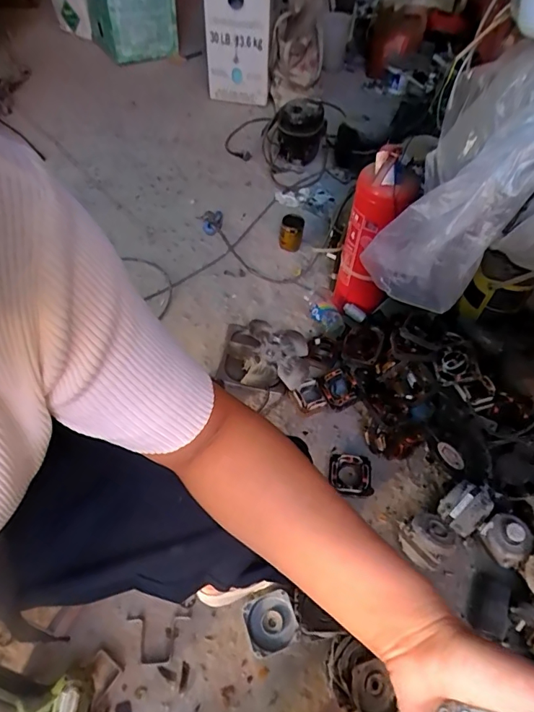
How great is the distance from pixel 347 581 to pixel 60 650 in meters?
0.64

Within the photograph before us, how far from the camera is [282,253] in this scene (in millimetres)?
1291

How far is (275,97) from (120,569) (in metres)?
1.74

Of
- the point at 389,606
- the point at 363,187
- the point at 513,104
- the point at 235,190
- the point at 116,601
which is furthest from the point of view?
the point at 235,190

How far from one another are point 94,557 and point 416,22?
6.142 ft

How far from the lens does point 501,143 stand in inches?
19.73

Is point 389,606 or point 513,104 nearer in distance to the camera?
point 389,606

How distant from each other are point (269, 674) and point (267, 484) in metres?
0.57

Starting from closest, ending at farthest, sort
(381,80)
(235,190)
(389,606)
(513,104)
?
(389,606) < (513,104) < (235,190) < (381,80)

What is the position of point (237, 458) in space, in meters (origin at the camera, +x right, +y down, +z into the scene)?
(-0.022, 0.077, 0.338)

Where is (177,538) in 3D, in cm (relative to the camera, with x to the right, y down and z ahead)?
(-7.7, 15.7, 38.7)

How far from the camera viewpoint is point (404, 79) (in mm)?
1784

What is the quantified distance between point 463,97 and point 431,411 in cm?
60.4

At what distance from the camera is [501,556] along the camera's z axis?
30.66 inches

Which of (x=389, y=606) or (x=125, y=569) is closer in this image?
(x=389, y=606)

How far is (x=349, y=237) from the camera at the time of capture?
1.02 metres

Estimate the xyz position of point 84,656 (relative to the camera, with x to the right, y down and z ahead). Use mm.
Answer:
(-287, 473, 709)

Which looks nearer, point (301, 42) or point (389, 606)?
point (389, 606)

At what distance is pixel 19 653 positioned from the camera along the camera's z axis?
0.71 m

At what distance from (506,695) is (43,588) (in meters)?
0.40

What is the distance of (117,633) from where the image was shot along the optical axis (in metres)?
0.73

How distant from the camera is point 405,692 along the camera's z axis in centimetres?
26.7

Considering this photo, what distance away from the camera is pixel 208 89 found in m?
1.79
